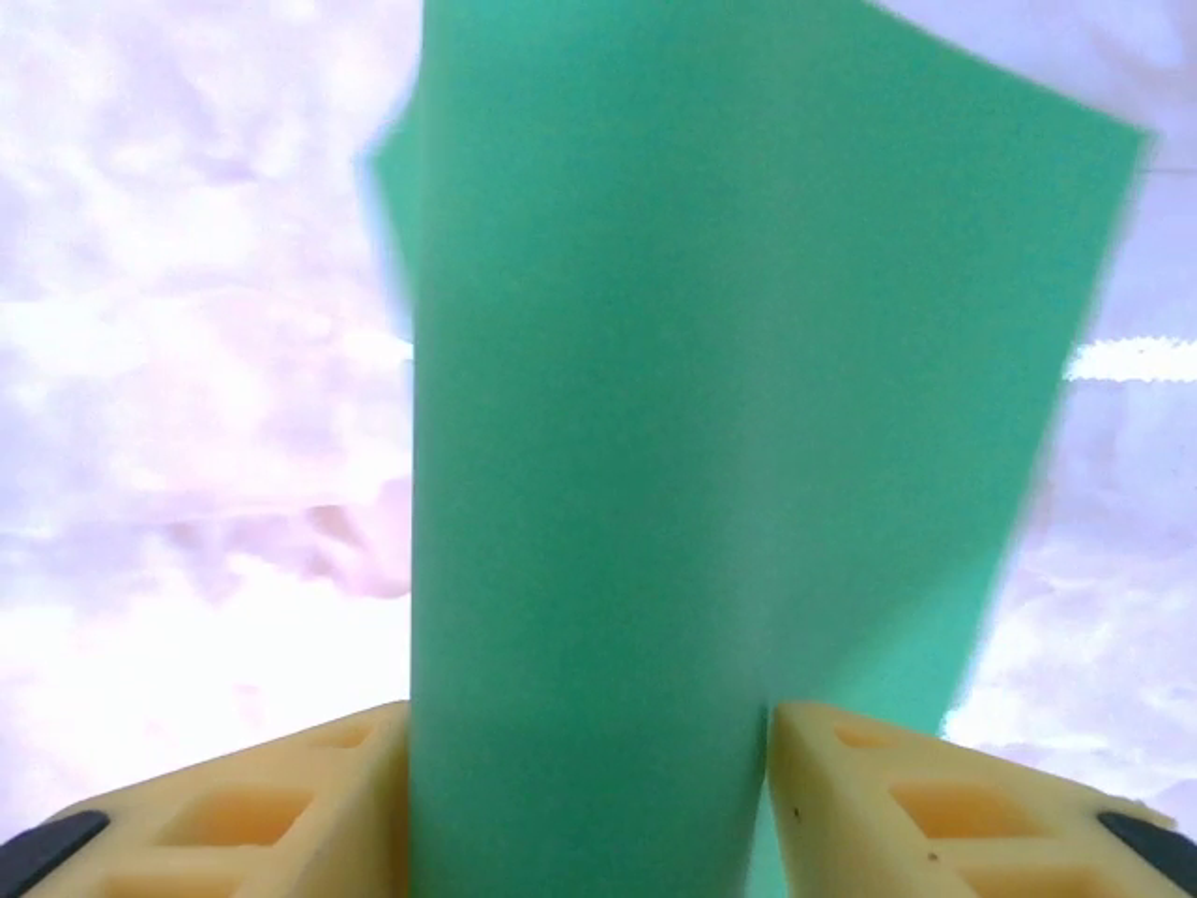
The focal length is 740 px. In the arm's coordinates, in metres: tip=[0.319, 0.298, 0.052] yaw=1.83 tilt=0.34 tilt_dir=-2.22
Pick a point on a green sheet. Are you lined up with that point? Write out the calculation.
Green sheet: at (670, 524)
Spot straight below the gripper: (604, 734)
Offset right in the image ≈ 0.009 m
Offset up in the image ≈ 0.032 m
Image right, in the arm's axes = (cos(yaw), sin(yaw)) = (cos(1.83), sin(1.83)) = (-0.256, 0.967)
Image up, in the arm's axes = (-sin(yaw), cos(yaw)) = (-0.967, -0.256)
Move = offset right · image right + offset up · image up = 0.009 · (-0.256, 0.967) + 0.032 · (-0.967, -0.256) = (-0.033, 0.001) m
New position = tip + move = (0.319, 0.298) + (-0.033, 0.001) = (0.286, 0.299) m
Distance to move = √((-0.033)² + 0.001²) = 0.033 m
Lined up (within 0.02 m)? 0.033 ≥ 0.02, so no
